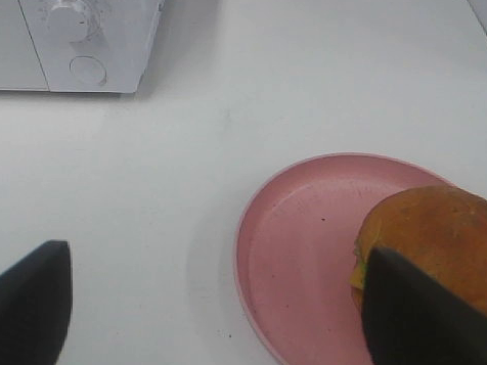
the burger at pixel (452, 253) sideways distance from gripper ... 0.13 m right
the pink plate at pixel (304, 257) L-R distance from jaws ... 0.07 m right
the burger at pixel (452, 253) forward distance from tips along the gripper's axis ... 0.15 m
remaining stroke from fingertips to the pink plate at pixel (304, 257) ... 0.24 m
